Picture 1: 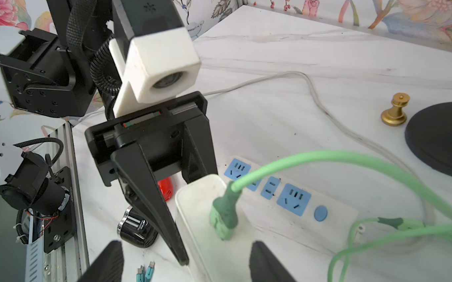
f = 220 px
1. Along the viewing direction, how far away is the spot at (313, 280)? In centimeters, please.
30 cm
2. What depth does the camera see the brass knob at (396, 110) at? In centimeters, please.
38 cm
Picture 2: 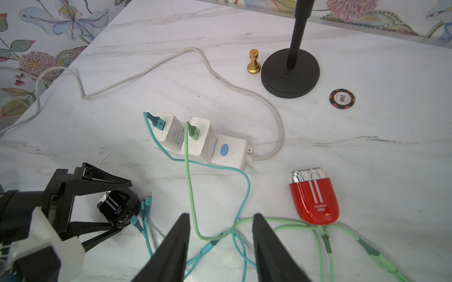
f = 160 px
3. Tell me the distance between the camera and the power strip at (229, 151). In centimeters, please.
27 cm
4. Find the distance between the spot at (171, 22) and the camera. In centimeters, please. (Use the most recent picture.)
49 cm
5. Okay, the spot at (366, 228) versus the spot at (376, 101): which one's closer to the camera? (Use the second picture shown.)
the spot at (366, 228)
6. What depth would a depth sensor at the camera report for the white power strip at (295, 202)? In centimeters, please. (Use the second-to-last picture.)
32 cm
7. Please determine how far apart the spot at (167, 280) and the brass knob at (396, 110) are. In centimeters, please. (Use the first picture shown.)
41 cm
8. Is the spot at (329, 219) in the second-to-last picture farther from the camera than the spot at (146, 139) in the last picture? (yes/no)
no
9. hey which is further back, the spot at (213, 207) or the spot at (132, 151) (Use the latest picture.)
the spot at (132, 151)
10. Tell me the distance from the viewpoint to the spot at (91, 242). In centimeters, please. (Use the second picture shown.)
24 cm
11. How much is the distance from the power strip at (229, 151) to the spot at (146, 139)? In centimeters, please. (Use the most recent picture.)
20 cm
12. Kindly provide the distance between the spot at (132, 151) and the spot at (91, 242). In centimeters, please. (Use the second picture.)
16 cm
